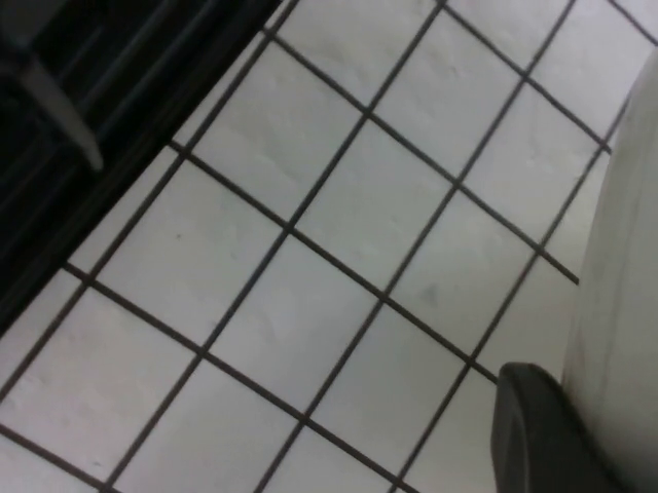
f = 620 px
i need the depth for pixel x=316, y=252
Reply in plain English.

Seen from the camera, pixel x=316, y=252 lies at a depth of 23.7 cm.

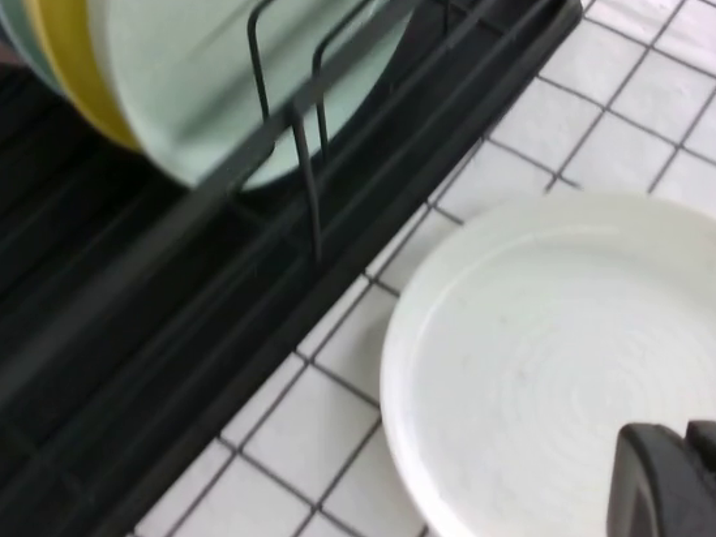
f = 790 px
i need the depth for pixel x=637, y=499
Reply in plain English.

Seen from the camera, pixel x=637, y=499 lies at a depth of 10.1 cm.

